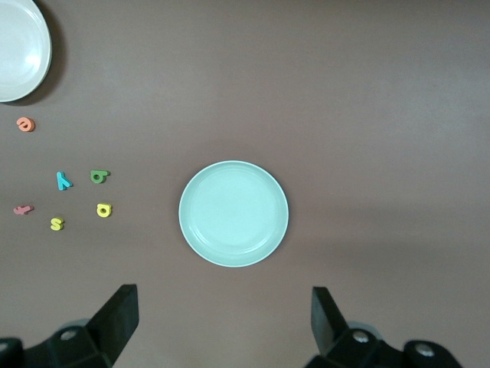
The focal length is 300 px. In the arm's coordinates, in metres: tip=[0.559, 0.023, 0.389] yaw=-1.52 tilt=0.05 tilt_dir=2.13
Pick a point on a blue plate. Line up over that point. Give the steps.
Blue plate: pixel (233, 214)
Going straight down, the gripper lands at: (248, 188)
Error right in the picture ≈ -0.029 m
Error up in the picture ≈ -0.050 m
Picture right, in the arm's axes = (cos(yaw), sin(yaw)) = (cos(-1.52), sin(-1.52)) = (0.051, -0.999)
Picture up, in the arm's axes = (-sin(yaw), cos(yaw)) = (0.999, 0.051)
Move = error right × picture right + error up × picture up = -0.029 × (0.051, -0.999) + (-0.050) × (0.999, 0.051) = (-0.051, 0.026) m
New position = tip + move = (0.559, 0.023) + (-0.051, 0.026) = (0.508, 0.049) m
Length of the move = √((-0.051)² + 0.026²) = 0.057 m
Lined up before the move (within 0.02 m)? 0.057 ≥ 0.02, so no
